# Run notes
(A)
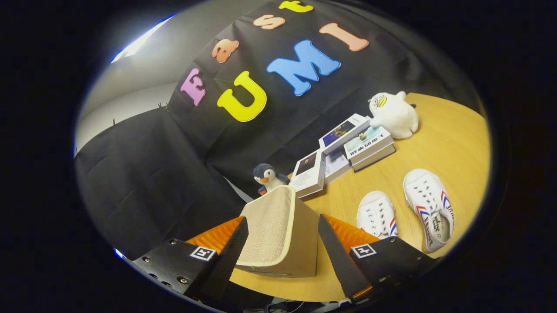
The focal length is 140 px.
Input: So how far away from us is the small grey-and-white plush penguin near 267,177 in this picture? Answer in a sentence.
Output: It's roughly 0.642 m from the lens.
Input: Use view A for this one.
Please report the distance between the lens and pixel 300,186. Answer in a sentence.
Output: The depth is 0.543 m.
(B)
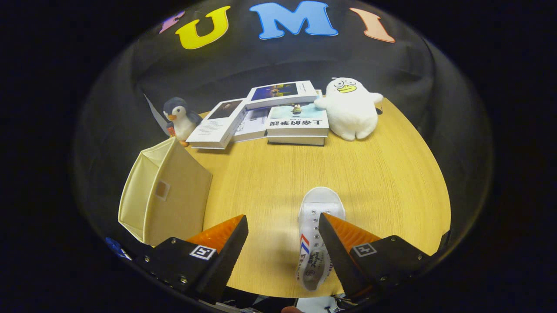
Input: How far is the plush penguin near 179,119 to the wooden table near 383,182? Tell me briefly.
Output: Estimated: 0.693 m.
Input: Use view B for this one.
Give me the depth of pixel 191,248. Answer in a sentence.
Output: Pixel 191,248 sits about 0.063 m away.
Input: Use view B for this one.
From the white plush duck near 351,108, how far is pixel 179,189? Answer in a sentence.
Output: They're about 0.454 m apart.
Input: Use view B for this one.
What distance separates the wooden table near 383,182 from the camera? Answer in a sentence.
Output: The depth is 0.279 m.
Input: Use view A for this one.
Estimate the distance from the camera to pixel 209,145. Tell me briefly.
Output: 1.109 m.
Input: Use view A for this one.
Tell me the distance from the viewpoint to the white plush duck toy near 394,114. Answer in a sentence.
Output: It's about 0.326 m away.
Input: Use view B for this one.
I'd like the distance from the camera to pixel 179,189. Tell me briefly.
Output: Close to 0.245 m.
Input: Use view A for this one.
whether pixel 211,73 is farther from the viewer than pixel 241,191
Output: Nope.
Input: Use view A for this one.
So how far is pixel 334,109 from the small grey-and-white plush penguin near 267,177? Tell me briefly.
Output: 0.567 m or so.
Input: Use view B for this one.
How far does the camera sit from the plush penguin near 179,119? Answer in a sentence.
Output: It's about 0.418 m away.
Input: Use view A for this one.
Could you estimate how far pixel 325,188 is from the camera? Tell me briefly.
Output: Looks like 0.527 m.
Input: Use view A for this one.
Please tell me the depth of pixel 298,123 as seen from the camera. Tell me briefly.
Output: 0.841 m, roughly.
